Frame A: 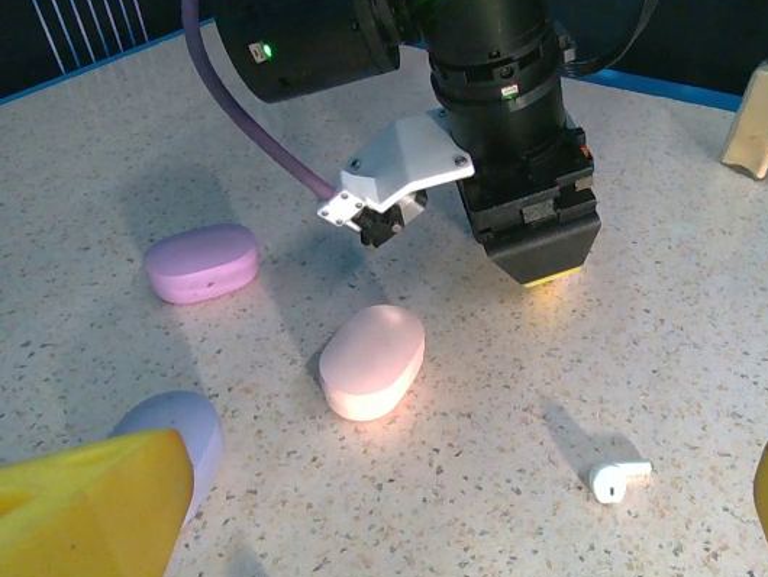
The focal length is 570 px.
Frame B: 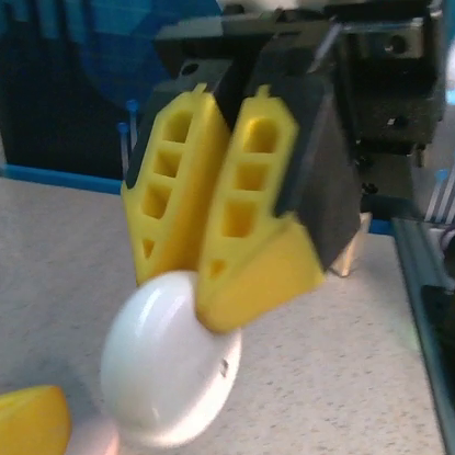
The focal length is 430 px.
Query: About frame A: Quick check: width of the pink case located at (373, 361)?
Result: 0.058 m
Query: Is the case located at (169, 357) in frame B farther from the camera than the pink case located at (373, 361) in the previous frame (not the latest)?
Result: no
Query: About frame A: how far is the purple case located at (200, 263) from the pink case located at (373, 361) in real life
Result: 0.119 m
